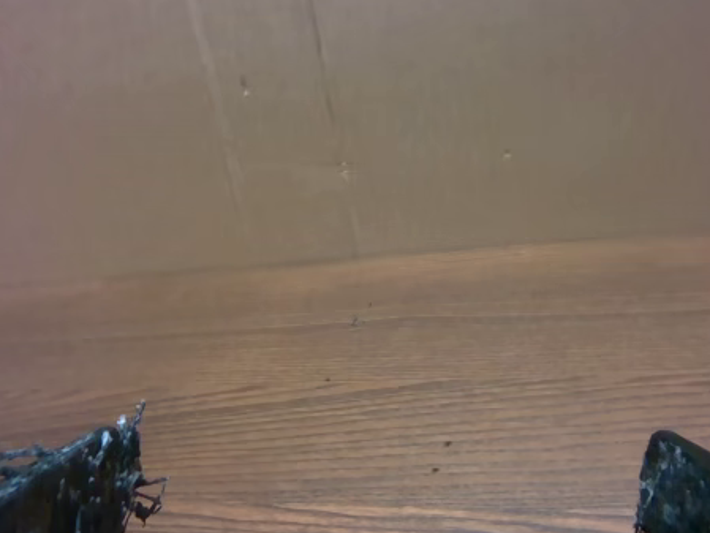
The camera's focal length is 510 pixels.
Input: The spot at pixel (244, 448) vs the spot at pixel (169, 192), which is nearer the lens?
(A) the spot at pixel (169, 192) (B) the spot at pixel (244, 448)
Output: B
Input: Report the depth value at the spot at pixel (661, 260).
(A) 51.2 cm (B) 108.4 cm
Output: A
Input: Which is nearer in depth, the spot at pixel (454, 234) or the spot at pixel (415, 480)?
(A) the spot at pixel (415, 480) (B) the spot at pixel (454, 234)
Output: A
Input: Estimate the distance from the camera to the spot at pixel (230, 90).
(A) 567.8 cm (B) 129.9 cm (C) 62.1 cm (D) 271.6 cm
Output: C
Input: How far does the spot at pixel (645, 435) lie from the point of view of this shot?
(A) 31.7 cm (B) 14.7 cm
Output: A
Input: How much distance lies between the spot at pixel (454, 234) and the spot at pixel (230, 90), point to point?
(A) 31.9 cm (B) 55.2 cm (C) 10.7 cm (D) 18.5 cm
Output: A
